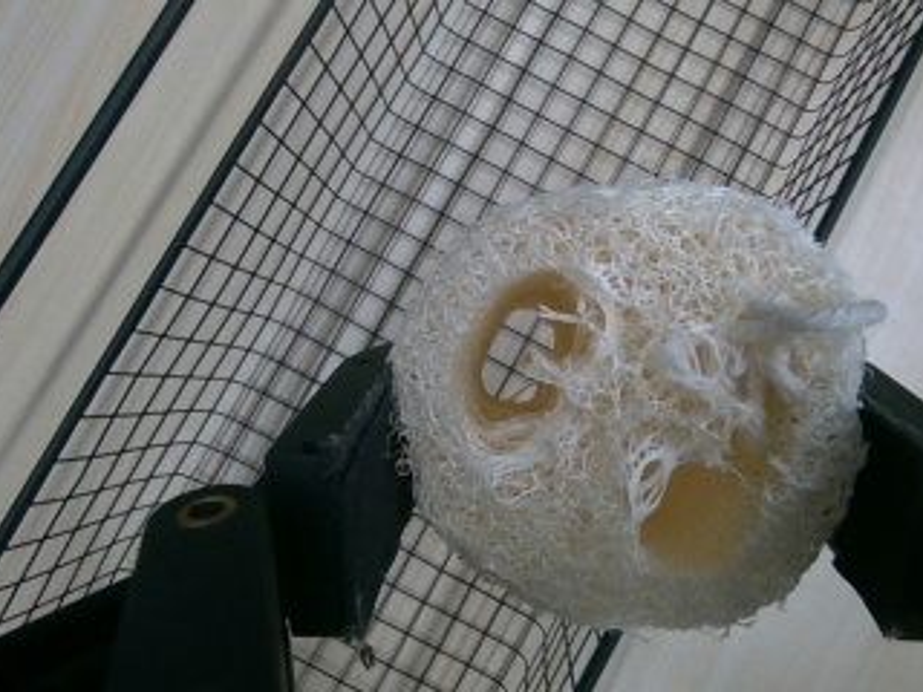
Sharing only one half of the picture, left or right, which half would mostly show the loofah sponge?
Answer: Right.
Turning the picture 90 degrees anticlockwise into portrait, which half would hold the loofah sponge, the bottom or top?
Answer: Top.
